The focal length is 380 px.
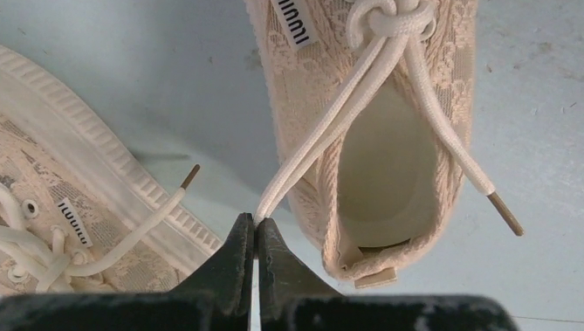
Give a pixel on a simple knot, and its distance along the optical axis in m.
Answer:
(388, 18), 0.108 m

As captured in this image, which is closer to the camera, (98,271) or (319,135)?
(319,135)

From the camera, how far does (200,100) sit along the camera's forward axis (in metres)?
0.200

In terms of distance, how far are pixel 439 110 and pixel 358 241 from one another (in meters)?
0.054

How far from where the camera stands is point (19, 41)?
191 millimetres

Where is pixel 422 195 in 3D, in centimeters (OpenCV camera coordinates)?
(4.6, 1.1, 13.6)

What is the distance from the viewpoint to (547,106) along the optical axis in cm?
19.9

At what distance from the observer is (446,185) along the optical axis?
0.133 m

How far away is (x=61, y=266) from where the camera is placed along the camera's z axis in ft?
0.510

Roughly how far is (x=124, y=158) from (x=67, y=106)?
0.128 ft

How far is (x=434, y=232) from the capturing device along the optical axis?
13.3 centimetres

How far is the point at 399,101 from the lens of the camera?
0.422ft

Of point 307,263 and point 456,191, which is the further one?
point 307,263

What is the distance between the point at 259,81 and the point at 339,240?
0.098 meters

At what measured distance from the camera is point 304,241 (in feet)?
0.743

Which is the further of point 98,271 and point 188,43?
point 188,43

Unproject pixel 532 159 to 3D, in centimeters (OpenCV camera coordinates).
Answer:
(12.7, -0.3, 20.8)

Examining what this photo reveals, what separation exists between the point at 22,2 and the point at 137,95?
0.241 feet
